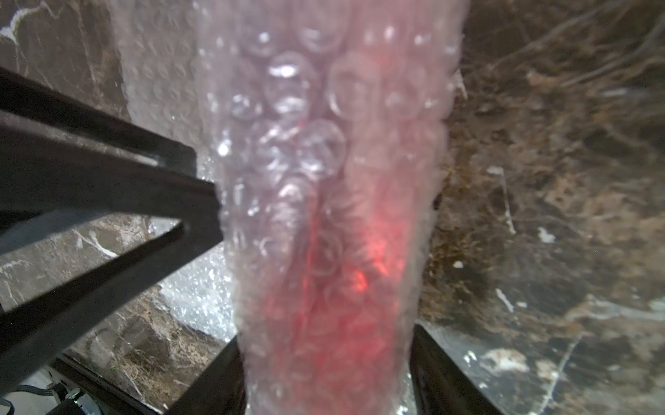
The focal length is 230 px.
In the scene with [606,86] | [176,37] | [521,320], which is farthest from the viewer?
[176,37]

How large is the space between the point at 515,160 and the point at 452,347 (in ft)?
0.257

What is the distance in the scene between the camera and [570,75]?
0.225 feet

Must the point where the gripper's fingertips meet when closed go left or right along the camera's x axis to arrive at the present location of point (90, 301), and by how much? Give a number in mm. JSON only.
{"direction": "left", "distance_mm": 62}

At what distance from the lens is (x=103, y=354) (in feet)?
0.865

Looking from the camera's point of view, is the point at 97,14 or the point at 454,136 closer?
the point at 454,136

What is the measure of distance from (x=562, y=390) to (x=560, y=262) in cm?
5.2

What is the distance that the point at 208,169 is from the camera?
0.130 meters

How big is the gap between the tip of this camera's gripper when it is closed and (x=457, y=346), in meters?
0.057

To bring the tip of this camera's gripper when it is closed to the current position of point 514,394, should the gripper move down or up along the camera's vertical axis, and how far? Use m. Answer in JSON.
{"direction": "down", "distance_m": 0.025}

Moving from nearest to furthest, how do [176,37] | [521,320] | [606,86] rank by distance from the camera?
[606,86] → [521,320] → [176,37]

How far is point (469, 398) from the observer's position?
0.061 metres

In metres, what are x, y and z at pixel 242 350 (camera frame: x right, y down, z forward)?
(-0.031, 0.047, 0.081)

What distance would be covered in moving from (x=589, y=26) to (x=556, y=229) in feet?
0.185

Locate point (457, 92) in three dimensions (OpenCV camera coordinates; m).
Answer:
(0.043, -0.036, 0.079)

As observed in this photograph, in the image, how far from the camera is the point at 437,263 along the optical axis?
3.81 inches

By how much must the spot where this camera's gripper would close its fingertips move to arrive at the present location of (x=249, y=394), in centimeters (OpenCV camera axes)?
(-3.0, 1.2, -1.3)

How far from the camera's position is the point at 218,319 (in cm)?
16.3

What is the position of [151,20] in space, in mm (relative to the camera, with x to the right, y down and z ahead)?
(-91, -88, 118)

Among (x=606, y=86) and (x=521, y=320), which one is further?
(x=521, y=320)

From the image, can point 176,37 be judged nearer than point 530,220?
No

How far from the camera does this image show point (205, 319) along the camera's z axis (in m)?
0.170

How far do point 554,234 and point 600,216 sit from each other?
12 millimetres

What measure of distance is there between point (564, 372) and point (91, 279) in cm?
16.2

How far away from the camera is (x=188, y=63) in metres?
0.117

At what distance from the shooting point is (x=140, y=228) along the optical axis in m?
0.169

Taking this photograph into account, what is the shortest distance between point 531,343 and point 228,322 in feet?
0.548
